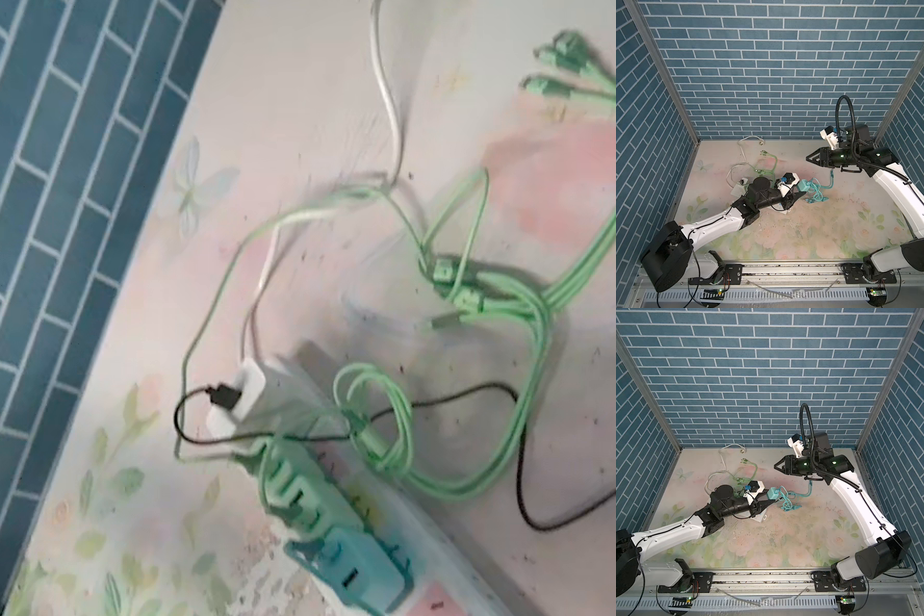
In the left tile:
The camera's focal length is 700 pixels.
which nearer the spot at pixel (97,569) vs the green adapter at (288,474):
green adapter at (288,474)
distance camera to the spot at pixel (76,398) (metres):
0.80
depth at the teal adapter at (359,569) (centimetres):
37
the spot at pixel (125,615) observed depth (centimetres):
58
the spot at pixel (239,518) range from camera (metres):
0.54
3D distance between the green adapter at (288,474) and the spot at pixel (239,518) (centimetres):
14
